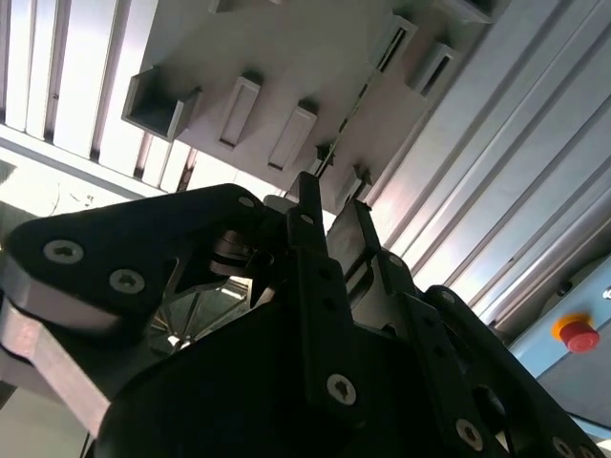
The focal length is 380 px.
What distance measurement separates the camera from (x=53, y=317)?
0.068 metres

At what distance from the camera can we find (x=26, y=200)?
1325 mm

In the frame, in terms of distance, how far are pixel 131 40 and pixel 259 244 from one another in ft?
0.817

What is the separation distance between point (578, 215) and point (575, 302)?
0.082 meters

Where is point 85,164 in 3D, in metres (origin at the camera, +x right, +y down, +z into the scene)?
(-0.196, -0.055, 0.336)

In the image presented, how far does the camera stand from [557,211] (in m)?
0.341

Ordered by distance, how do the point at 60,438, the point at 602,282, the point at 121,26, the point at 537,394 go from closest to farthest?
the point at 537,394 < the point at 121,26 < the point at 602,282 < the point at 60,438

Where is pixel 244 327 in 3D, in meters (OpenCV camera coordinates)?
(-0.012, 0.021, 0.078)

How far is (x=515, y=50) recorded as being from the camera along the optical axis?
273mm

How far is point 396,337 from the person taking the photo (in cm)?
9.4

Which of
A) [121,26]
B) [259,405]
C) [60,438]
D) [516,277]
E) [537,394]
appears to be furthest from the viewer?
[60,438]

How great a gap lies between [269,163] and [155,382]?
261mm

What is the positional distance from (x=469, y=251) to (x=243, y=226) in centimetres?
31.3

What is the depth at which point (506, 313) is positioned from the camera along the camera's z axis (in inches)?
16.12

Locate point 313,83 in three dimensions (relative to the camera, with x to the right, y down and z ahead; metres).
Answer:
(0.007, -0.107, 0.284)

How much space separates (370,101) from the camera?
0.290m

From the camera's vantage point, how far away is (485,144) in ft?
1.021

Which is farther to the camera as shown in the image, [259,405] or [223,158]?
[223,158]

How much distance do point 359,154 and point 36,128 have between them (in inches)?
10.86

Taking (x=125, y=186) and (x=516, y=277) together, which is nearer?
(x=125, y=186)

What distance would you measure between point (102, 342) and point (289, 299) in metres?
0.039

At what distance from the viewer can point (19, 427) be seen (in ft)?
4.136

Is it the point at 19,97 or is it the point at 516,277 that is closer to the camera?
the point at 19,97
